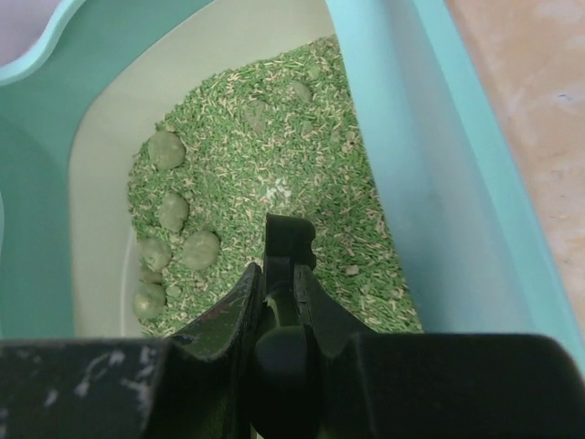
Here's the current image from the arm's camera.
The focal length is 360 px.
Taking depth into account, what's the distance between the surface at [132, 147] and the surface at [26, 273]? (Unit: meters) About 0.154 metres.
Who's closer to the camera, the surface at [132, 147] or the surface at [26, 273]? The surface at [26, 273].
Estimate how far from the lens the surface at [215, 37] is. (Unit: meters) About 0.277 metres.
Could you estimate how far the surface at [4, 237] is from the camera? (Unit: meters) About 0.242 metres.
